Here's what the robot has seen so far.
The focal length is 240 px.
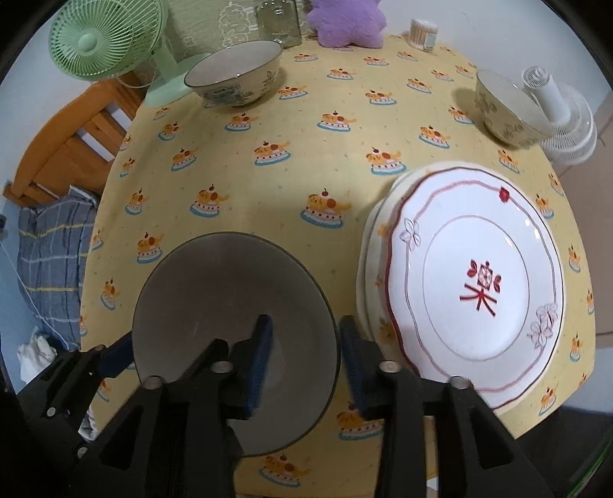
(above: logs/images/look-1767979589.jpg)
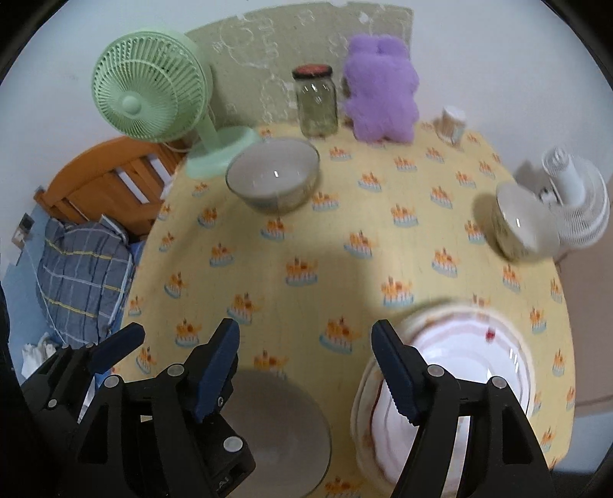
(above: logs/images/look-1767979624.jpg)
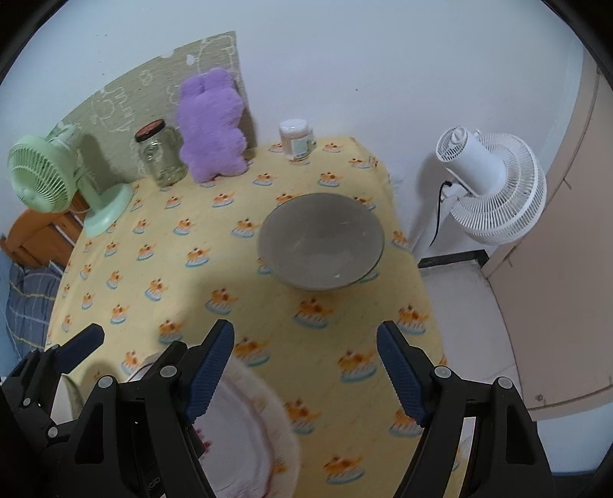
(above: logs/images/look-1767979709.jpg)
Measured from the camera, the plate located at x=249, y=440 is 15.6cm away.
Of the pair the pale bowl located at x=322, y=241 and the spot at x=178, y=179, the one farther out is the spot at x=178, y=179.
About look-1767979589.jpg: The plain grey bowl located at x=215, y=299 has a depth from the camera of 14.3cm.
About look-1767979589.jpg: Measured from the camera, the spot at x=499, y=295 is 14.0cm away.
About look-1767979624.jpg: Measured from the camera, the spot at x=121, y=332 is 12.5cm away.
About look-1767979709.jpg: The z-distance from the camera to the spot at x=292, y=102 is 40.9cm.
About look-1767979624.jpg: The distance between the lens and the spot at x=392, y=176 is 34.4cm.
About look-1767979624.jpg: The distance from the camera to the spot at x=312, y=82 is 31.6cm.
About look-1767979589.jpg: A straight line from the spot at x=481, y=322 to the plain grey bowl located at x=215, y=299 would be 19.1cm long.
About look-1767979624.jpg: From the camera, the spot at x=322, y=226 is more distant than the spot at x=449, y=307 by 11.5cm.
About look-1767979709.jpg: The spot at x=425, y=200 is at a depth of 67.8cm.
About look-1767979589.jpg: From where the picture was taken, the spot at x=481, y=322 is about 13.6cm away.
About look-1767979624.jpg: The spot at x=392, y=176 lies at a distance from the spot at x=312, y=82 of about 21.3cm.
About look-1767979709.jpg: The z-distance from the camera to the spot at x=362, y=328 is 24.9cm.
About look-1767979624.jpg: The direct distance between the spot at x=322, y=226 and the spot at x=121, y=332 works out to 26.2cm.
